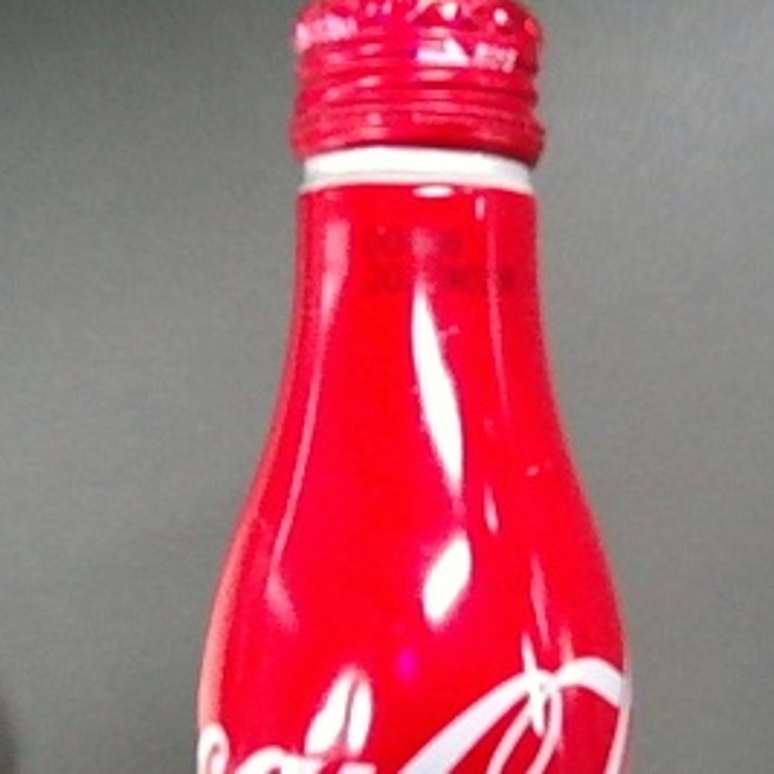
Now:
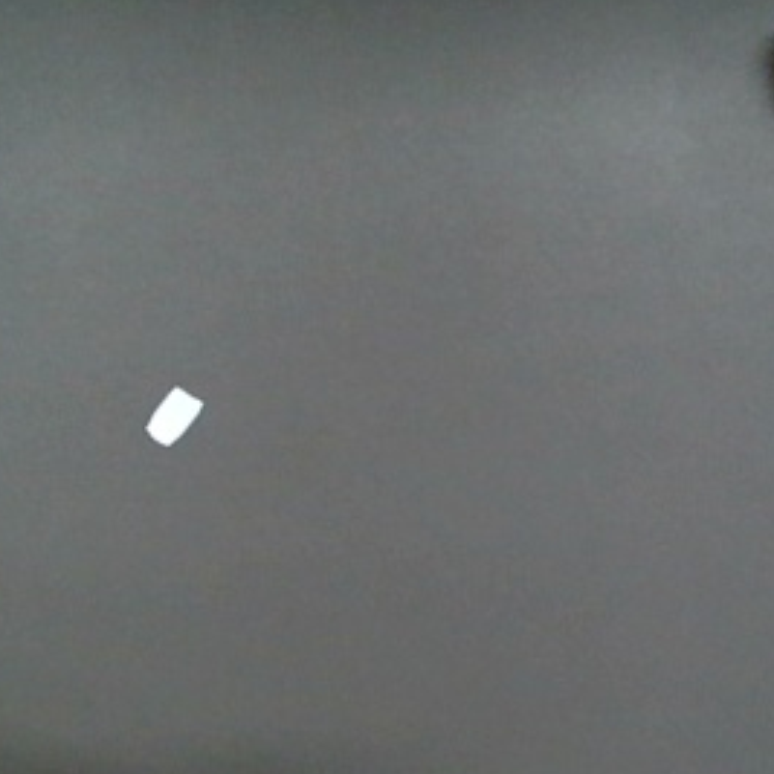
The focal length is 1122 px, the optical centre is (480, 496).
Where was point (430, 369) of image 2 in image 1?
[760, 476]
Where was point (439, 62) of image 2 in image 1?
[610, 6]
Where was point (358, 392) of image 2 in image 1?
[664, 552]
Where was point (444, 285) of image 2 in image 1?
[738, 343]
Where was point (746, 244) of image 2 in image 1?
out of view
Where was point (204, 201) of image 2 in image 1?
hidden
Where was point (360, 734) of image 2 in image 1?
out of view
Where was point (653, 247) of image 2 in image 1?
out of view
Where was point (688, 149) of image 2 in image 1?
out of view
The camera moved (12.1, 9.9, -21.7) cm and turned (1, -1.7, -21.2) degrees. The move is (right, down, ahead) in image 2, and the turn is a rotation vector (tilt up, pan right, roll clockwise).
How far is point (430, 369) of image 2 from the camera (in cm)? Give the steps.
Same point in image 1: (760, 476)
Lens distortion: small
Corrected for the turn = (760, 476) rotated by (-1, 1.7, 21.2) degrees = (780, 605)
Parallax in x = 780 − 430 = 350 px
Pixels from centre = 780 − 480 = 300 px
Depth = (focal length × move right − pixels from centre × move ahead) ÷ parallax = (1122 × 12.1 − 300 × (-21.7)) ÷ 350 = (13576.2 − (-6510)) ÷ 350 = 20086.2 ÷ 350 = 57.4 cm
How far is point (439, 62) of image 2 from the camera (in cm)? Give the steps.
Same point in image 1: (610, 6)
Lens distortion: small
Corrected for the turn = (610, 6) rotated by (-1, 1.7, 21.2) degrees = (807, 112)
Parallax in x = 807 − 439 = 368 px
Pixels from centre = 807 − 480 = 327 px
Depth = (focal length × move right − pixels from centre × move ahead) ÷ parallax = (1122 × 12.1 − 327 × (-21.7)) ÷ 368 = (13576.2 − (-7095.9)) ÷ 368 = 20672.1 ÷ 368 = 56.2 cm
